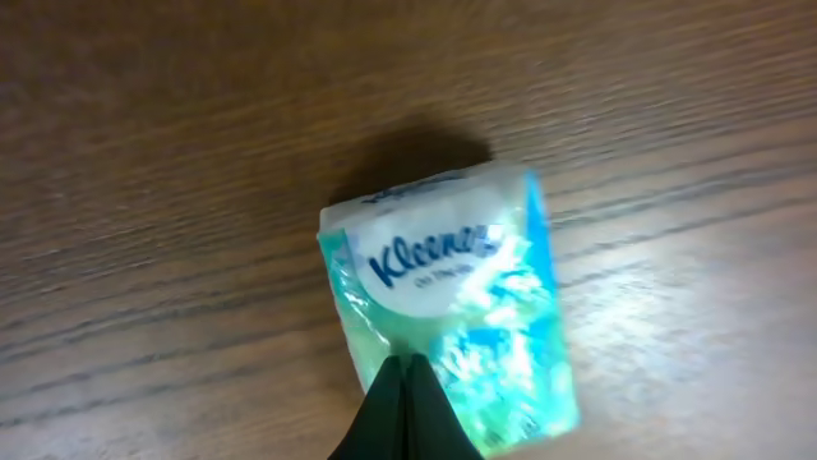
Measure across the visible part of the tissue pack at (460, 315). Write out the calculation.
Actual size ≈ 5.1 cm
Opposite edges: (349, 345), (557, 290)
Size in pixels = √((557 − 349)² + (345 − 290)²) = 215 px
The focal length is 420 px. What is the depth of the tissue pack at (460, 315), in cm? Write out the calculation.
Distance = focal length × actual size ÷ size in pixels = 420 × 5.1 ÷ 215 = 10.0 cm
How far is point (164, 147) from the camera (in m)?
0.103
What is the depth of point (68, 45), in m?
0.095
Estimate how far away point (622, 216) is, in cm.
12.8
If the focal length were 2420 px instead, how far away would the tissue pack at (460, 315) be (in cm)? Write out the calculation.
Distance = focal length × actual size ÷ size in pixels = 2420 × 5.1 ÷ 215 = 57.4 cm
